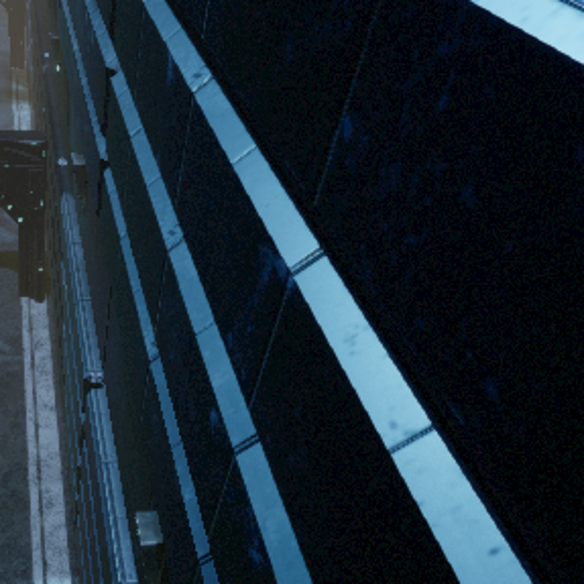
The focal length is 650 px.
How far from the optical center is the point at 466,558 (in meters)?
1.46

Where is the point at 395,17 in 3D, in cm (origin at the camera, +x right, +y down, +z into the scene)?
(23, -65, 166)

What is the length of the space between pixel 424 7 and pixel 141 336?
3.47 metres

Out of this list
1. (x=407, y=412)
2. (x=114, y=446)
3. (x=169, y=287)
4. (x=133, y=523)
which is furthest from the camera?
(x=114, y=446)

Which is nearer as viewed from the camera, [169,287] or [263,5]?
[263,5]

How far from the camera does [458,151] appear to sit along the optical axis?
145 cm

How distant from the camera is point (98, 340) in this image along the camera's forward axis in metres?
8.43

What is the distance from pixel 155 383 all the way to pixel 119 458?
3248 millimetres

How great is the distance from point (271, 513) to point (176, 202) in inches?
72.8

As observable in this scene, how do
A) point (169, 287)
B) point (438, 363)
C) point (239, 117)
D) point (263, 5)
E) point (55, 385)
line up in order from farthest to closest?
point (55, 385) > point (169, 287) > point (239, 117) > point (263, 5) > point (438, 363)

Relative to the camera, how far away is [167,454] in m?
3.88

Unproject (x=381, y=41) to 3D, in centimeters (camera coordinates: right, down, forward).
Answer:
(20, -62, 172)

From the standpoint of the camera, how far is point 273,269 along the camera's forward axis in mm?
2349

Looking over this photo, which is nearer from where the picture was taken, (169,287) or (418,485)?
(418,485)

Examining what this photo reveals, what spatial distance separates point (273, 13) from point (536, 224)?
145cm

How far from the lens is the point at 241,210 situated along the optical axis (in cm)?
265

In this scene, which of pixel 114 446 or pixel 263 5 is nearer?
pixel 263 5

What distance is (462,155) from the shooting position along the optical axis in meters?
1.44

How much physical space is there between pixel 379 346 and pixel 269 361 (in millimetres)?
611

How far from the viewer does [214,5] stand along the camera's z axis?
294 cm

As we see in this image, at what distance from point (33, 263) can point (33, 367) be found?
121 inches

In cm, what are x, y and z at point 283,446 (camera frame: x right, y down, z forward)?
(-4, 54, 228)

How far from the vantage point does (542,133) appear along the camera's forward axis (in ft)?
4.11
